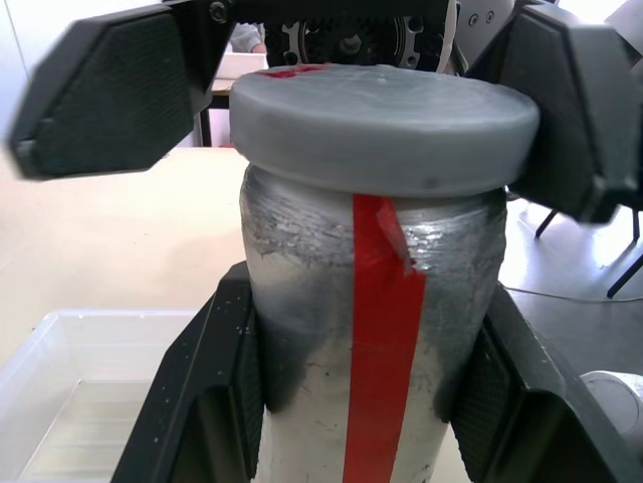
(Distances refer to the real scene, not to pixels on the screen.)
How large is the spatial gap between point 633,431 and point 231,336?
0.384m

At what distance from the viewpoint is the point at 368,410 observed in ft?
0.218

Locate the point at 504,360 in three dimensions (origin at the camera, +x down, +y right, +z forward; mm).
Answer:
(18, 28, 60)

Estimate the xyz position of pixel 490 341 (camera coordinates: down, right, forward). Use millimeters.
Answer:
(16, 28, 64)

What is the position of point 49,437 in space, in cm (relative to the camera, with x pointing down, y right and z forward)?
(10.5, -14.6, 21.1)

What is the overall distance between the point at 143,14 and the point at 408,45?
0.072 m

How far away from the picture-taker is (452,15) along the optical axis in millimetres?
107

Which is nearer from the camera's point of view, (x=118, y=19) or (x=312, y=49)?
(x=118, y=19)

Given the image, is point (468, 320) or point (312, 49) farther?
point (312, 49)

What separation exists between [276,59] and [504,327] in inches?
3.74

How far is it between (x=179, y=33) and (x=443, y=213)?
0.204 ft

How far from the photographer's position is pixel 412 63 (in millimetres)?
115

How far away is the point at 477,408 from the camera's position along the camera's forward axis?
0.067 metres

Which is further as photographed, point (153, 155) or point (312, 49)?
point (312, 49)

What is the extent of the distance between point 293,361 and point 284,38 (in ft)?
0.294

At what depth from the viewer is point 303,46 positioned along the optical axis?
113 mm

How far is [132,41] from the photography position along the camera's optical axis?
6.4 cm

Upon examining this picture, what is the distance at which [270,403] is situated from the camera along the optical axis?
0.076m

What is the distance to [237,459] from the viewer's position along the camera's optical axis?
6.5 centimetres

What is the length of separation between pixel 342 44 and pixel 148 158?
0.070m

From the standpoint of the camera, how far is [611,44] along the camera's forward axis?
0.058 meters
